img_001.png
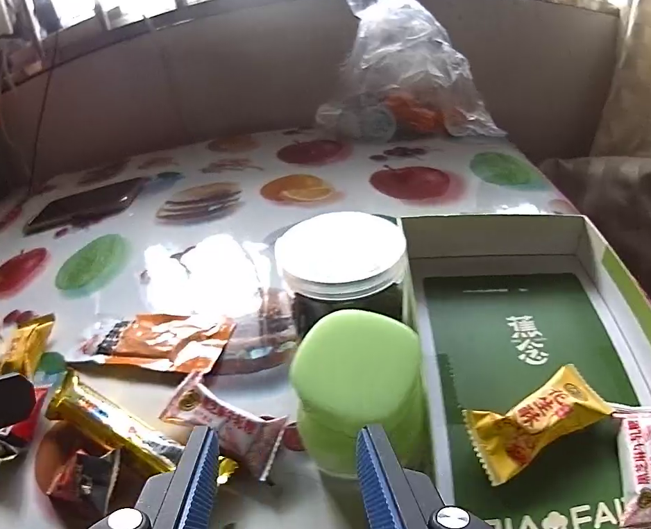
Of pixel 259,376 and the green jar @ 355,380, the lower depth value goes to the green jar @ 355,380.
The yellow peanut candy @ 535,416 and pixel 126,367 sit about 24.0 cm from each other.
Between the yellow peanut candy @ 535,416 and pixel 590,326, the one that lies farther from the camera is pixel 590,326.
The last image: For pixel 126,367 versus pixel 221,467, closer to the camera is pixel 221,467.
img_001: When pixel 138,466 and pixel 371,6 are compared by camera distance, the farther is pixel 371,6.
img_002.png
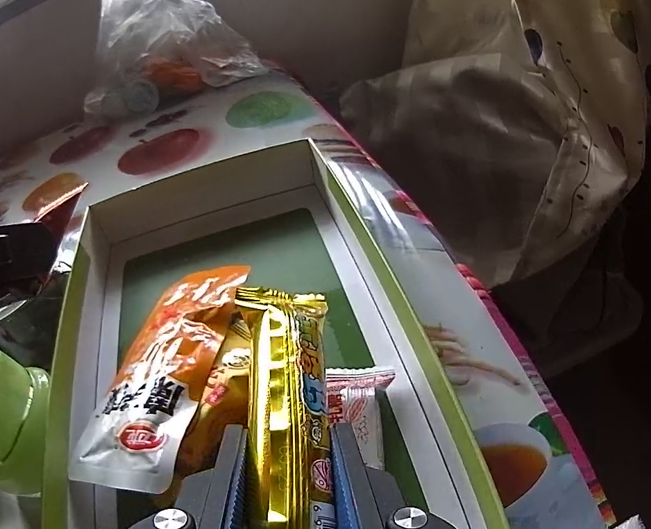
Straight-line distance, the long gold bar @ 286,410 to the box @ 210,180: 18.2 cm.
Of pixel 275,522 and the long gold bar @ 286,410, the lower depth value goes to pixel 275,522.
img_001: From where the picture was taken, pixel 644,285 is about 47.6 cm away.
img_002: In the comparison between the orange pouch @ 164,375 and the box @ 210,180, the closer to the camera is the orange pouch.
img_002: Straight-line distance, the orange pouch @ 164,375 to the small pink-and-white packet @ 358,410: 7.6 cm.
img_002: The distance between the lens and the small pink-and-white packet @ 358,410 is 14.2 cm.
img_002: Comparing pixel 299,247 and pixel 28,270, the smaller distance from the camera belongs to pixel 28,270.
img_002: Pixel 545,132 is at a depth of 47.4 cm.
